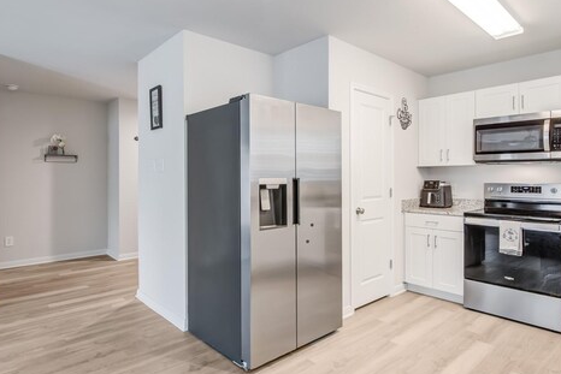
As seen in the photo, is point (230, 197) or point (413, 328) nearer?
point (230, 197)

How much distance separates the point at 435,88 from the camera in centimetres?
429

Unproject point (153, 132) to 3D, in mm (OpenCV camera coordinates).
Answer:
(-1203, -523, 3523)

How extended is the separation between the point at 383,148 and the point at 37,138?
4.89 m

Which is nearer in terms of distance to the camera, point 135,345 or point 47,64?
point 135,345

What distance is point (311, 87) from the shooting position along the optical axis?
3.23 meters

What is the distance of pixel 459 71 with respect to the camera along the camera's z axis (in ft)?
13.3

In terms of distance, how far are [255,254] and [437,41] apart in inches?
96.5

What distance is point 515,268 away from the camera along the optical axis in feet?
10.1

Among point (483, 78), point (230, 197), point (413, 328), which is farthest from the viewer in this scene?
point (483, 78)

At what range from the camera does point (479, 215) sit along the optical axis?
325 centimetres

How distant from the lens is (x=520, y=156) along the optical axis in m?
3.20

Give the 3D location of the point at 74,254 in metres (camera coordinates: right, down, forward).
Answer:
(-3.13, 1.01, 5.81)

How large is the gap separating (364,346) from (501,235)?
1.53 metres

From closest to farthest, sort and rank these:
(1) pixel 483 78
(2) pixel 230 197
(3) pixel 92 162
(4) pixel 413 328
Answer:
(2) pixel 230 197 < (4) pixel 413 328 < (1) pixel 483 78 < (3) pixel 92 162

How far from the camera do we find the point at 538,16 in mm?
2603

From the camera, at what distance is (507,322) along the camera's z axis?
308 centimetres

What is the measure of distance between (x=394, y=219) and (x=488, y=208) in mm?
922

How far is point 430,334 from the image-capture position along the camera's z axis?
9.57ft

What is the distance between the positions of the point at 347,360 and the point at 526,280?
5.62 feet

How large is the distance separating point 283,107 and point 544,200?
271cm

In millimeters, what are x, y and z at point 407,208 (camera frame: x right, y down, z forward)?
(1384, 229, 3927)

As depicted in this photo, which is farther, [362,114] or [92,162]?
[92,162]
